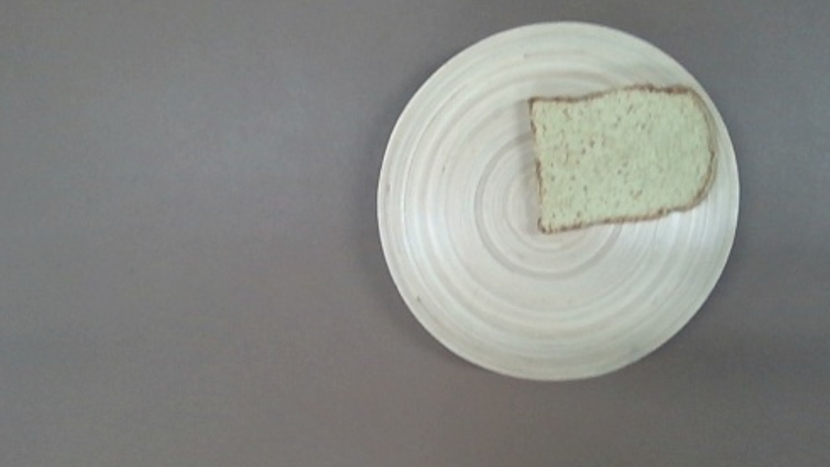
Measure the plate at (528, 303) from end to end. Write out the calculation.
Real span: about 29.9 cm
Endpoints: (377, 201), (737, 201)
Span in the image = 737 - 377 = 360 px
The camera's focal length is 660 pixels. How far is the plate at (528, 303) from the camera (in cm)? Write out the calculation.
Depth = focal length * real span / span in the image = 660 * 29.9 / 360 = 54.8 cm
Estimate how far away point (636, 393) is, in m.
0.612
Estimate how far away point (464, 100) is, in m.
0.562
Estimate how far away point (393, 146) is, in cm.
56.9
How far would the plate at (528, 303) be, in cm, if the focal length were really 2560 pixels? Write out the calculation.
Depth = focal length * real span / span in the image = 2560 * 29.9 / 360 = 212.6 cm
